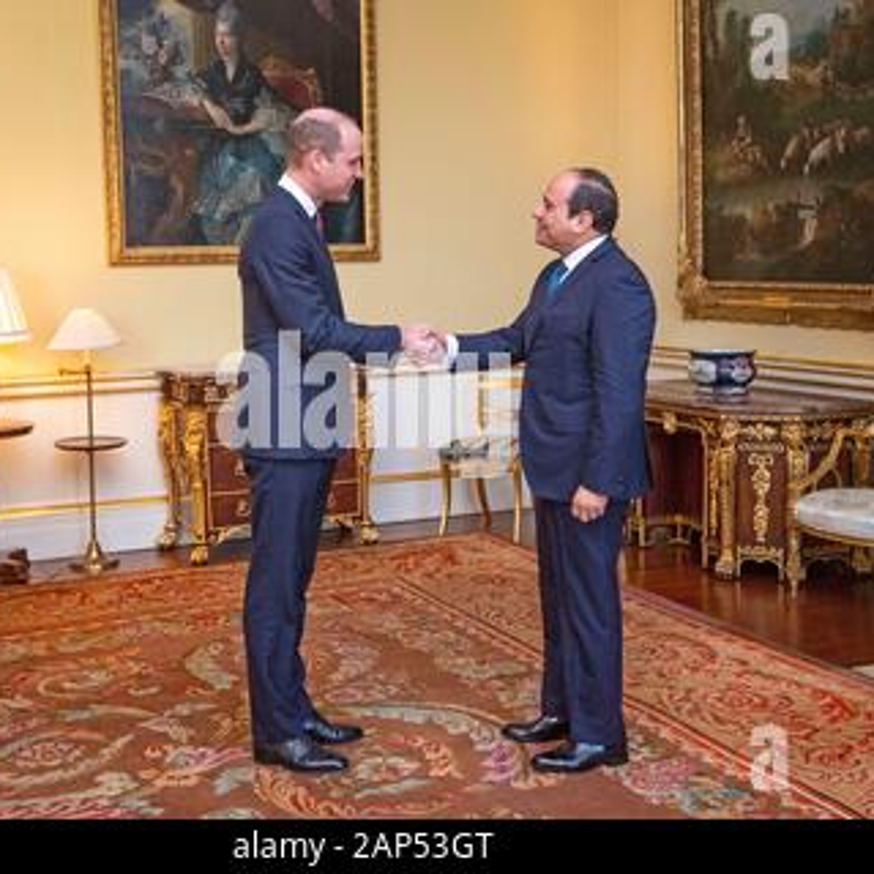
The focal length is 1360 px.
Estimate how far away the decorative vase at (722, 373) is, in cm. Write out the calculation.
Edges: (687, 373), (756, 373)
Real span ≈ 34.8 cm
Apparent span = 756 − 687 = 69 px
Distance = focal length × real span ÷ apparent span = 1360 × 34.8 ÷ 69 = 685.9 cm
